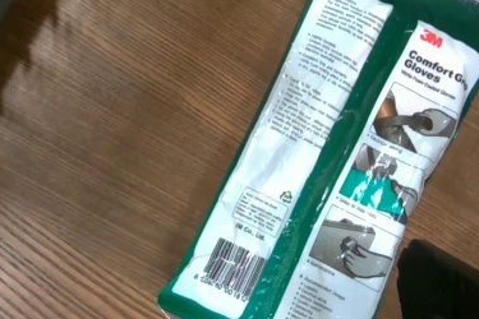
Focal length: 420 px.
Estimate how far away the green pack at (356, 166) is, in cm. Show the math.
Actual size ≈ 12.1 cm
Edge pixels: (256, 116), (418, 197)
Size in pixels = √((418 − 256)² + (197 − 116)²) = 181 px
Distance = focal length × actual size ÷ size in pixels = 420 × 12.1 ÷ 181 = 28.1 cm
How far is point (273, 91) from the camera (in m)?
0.28
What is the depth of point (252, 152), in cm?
27.5
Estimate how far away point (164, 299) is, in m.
0.27
